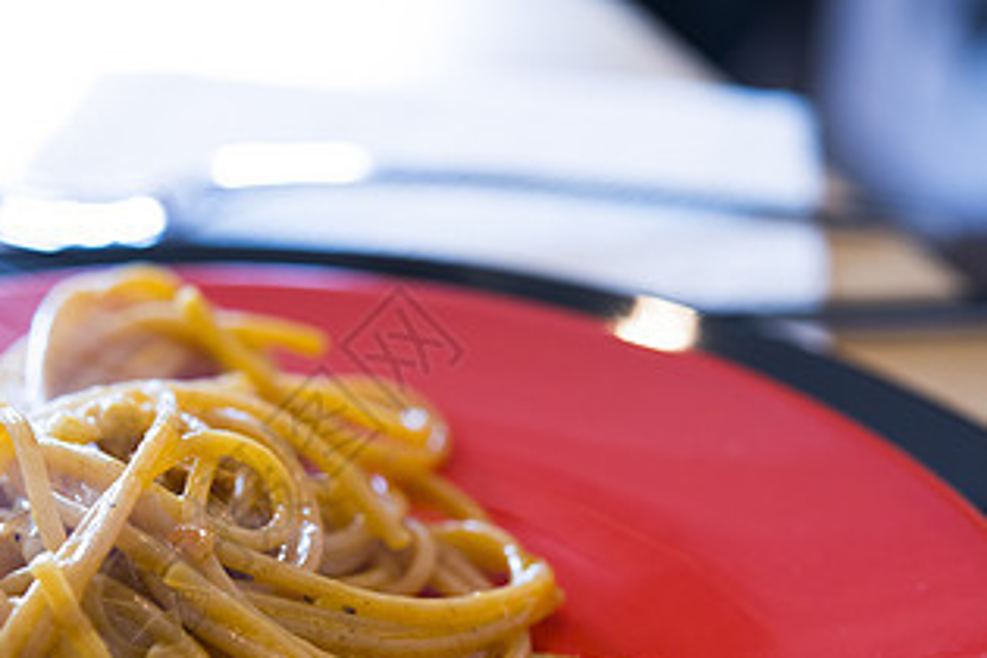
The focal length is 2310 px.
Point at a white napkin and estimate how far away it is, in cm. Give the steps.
Pixel: (493, 142)
Edge pixels: (54, 136), (813, 205)
Apparent span = sqrt((813 - 54)**2 + (205 - 136)**2) = 762 px
True span ~ 18.0 cm
Depth = focal length * true span / apparent span = 2310 * 18.0 / 762 = 54.6 cm
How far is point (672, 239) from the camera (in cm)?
51.4
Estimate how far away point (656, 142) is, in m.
0.564
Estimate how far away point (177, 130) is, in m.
0.544
